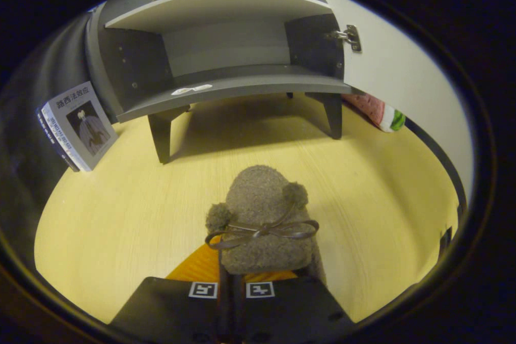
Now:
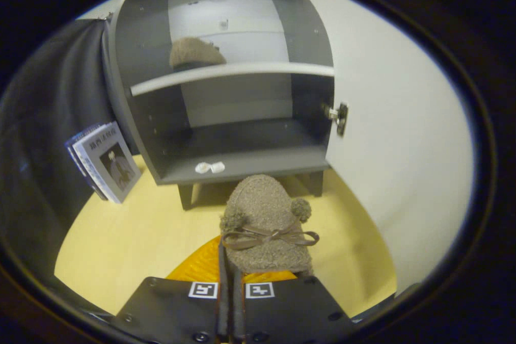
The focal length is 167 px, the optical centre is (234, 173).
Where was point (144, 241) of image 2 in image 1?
[110, 210]
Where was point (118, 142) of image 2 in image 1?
[91, 101]
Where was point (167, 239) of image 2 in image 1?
[137, 204]
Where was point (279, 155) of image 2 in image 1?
[285, 77]
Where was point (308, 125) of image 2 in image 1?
[313, 63]
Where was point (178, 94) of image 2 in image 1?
[159, 42]
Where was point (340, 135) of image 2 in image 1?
[357, 52]
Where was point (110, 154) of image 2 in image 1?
[80, 113]
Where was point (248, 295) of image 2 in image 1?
on the gripper
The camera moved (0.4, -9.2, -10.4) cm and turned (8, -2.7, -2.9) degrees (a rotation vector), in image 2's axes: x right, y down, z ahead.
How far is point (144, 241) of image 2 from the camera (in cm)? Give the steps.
Same point in image 1: (110, 210)
Lens distortion: too large to triangulate
Depth ≈ 33.3 cm
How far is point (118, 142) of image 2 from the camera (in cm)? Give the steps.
Same point in image 1: (91, 101)
Lens distortion: too large to triangulate
Depth ≈ 43.7 cm
